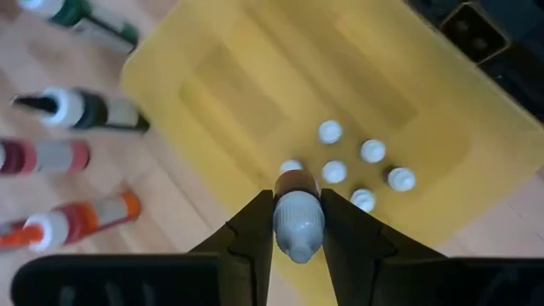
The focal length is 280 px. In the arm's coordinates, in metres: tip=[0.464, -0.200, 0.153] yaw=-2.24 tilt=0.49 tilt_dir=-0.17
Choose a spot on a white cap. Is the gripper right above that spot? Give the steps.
White cap: pixel (297, 223)
Going straight down, the gripper lands at: (299, 203)
Offset right in the image ≈ 0.003 m
Offset up in the image ≈ -0.003 m
Image right, in the arm's axes = (cos(yaw), sin(yaw)) = (cos(-2.24), sin(-2.24)) = (-0.620, -0.784)
Image up, in the arm's axes = (-sin(yaw), cos(yaw)) = (0.784, -0.620)
Move = offset right × image right + offset up × image up = 0.003 × (-0.620, -0.784) + (-0.003) × (0.784, -0.620) = (-0.004, 0.000) m
New position = tip + move = (0.464, -0.200) + (-0.004, 0.000) = (0.460, -0.200) m
Length of the move = √((-0.004)² + 0.000²) = 0.004 m
Lined up (within 0.02 m)? 0.004 < 0.02, so yes
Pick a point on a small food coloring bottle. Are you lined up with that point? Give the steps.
Small food coloring bottle: pixel (296, 189)
Going straight down, the gripper lands at: (299, 203)
Offset right in the image ≈ 0.001 m
Offset up in the image ≈ 0.006 m
Image right, in the arm's axes = (cos(yaw), sin(yaw)) = (cos(-2.24), sin(-2.24)) = (-0.620, -0.784)
Image up, in the arm's axes = (-sin(yaw), cos(yaw)) = (0.784, -0.620)
Move = offset right × image right + offset up × image up = 0.001 × (-0.620, -0.784) + 0.006 × (0.784, -0.620) = (0.004, -0.005) m
New position = tip + move = (0.464, -0.200) + (0.004, -0.005) = (0.468, -0.205) m
Length of the move = √(0.004² + (-0.005)²) = 0.006 m
Lined up (within 0.02 m)? 0.006 < 0.02, so yes
